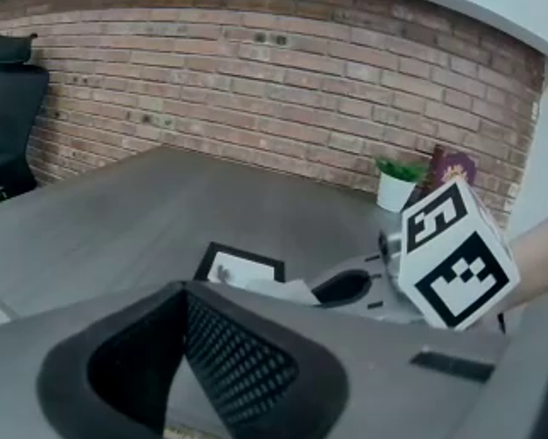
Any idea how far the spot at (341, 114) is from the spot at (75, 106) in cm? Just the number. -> 111.7
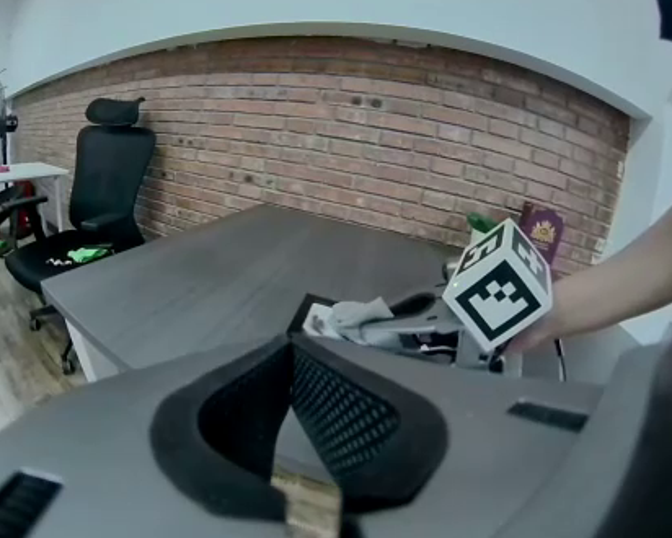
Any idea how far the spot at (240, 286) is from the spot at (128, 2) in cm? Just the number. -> 161.1
